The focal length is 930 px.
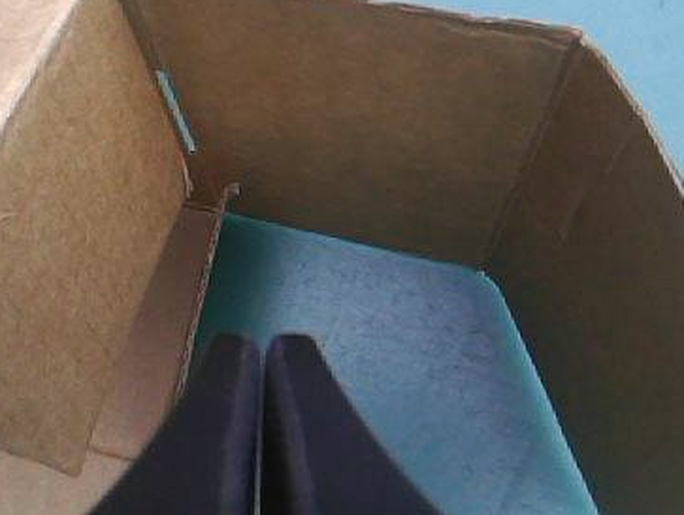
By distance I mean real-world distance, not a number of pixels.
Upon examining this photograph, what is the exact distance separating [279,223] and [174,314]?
0.179ft

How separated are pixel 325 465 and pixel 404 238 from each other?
0.262 meters

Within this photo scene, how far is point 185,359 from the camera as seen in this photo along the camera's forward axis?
0.360 meters

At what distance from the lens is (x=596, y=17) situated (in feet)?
1.244

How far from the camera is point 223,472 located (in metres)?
0.087

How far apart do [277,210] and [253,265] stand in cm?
3.0

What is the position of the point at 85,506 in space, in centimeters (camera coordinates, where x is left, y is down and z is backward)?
(9.6, 9.3, -35.6)

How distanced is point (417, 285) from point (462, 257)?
0.023 m

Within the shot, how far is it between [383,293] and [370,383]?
34 millimetres

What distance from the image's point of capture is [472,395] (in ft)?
1.176

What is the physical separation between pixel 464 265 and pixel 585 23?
4.37 inches

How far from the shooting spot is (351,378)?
0.361m

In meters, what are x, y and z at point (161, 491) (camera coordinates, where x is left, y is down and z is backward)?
(0.016, 0.020, -0.083)

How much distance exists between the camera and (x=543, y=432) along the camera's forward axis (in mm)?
356

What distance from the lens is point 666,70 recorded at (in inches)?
14.76

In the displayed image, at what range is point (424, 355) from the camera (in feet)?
1.184

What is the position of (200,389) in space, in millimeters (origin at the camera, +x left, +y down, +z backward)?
(15, 14, -102)

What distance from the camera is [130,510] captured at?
0.262 feet
